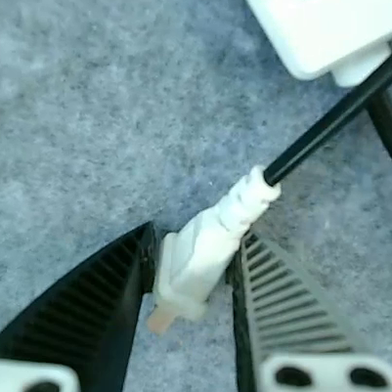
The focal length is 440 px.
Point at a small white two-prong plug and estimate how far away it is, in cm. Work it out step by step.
Pixel: (203, 247)
Edges: (180, 230), (229, 262)
Size in pixels = √((229 − 180)² + (262 − 230)²) = 59 px
Real size ≈ 1.5 cm
Depth = focal length × real size / size in pixels = 440 × 1.5 / 59 = 11.2 cm
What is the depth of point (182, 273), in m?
0.11
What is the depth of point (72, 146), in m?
0.11
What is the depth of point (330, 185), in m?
0.12
